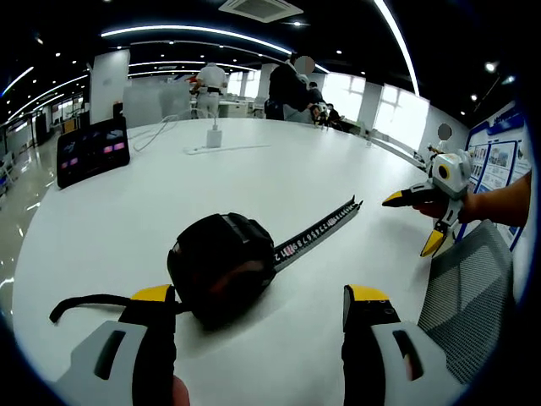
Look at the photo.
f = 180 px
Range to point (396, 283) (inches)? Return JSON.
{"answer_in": 7.4}
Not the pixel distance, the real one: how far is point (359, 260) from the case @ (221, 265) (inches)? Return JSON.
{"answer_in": 8.2}
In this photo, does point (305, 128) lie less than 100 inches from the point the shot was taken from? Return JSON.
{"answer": true}
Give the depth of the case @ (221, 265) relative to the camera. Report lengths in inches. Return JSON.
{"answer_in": 3.9}
